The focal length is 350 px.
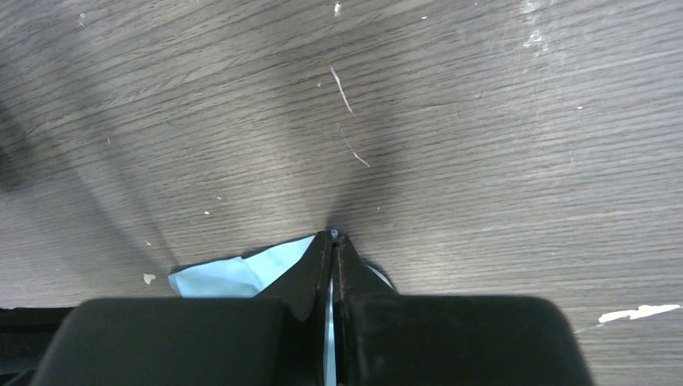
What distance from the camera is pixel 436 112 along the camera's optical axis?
4.59 inches

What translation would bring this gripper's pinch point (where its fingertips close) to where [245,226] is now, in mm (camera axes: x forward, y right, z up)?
(10, -39, 5)

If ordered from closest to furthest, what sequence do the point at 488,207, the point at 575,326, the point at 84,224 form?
the point at 488,207 < the point at 575,326 < the point at 84,224

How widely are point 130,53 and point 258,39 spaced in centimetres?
5.1

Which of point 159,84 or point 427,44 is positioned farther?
point 159,84

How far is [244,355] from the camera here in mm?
30

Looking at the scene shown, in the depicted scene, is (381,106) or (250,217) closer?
(381,106)

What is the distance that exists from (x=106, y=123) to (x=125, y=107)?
1.4 centimetres

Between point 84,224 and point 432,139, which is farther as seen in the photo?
point 84,224

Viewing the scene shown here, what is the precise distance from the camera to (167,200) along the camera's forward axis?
160mm

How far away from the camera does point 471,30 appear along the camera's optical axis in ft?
0.34

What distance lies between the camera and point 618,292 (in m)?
0.14

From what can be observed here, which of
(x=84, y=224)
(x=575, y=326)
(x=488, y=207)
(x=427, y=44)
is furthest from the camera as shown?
(x=84, y=224)

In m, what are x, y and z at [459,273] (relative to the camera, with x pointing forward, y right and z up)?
(0.149, 0.052, -0.032)

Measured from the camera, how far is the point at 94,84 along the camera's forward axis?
13.6 centimetres

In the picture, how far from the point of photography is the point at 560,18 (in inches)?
3.80

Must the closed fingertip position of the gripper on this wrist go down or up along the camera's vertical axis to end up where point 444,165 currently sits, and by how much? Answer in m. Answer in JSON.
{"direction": "up", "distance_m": 0.030}

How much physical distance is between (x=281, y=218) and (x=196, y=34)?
0.08 meters

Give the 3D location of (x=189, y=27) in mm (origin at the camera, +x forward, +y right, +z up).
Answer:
(118, -50, 58)

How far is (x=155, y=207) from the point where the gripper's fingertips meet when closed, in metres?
0.09

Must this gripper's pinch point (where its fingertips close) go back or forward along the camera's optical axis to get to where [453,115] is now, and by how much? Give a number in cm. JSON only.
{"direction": "back", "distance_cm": 3.4}

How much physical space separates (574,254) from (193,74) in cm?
15.9

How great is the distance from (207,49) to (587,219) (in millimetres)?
149

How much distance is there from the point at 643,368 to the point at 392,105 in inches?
6.53

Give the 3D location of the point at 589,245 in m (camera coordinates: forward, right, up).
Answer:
(0.130, 0.095, -0.018)

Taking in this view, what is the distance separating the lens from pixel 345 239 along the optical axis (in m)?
0.14

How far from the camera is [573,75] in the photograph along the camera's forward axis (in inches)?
4.05
